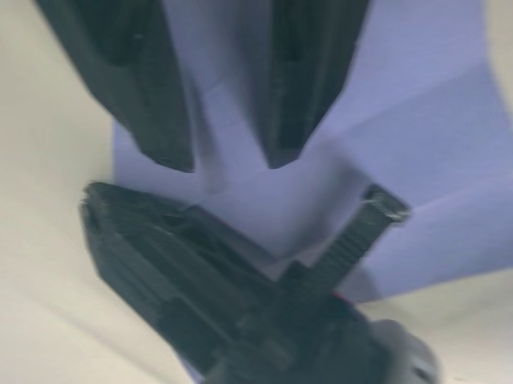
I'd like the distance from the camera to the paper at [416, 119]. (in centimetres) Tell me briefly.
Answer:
9.2 centimeters or so.
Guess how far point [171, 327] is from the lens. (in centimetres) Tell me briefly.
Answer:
Close to 8.8 centimeters.
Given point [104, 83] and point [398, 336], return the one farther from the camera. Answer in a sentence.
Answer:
Point [398, 336] is the more distant one.
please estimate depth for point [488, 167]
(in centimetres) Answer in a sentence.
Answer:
I'd estimate 9.5 centimeters.
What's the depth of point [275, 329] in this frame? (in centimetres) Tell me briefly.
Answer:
Close to 8.3 centimeters.
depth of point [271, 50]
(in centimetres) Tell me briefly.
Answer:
6.3 centimeters.
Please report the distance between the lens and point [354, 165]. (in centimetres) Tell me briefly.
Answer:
Somewhere near 10.0 centimeters.
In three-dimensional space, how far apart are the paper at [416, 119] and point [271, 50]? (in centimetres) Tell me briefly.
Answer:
Just about 5.4 centimeters.
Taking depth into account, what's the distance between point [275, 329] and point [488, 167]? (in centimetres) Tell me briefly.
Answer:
About 8.0 centimeters.
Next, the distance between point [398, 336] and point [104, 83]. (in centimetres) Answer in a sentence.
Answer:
That's roughly 10.4 centimeters.
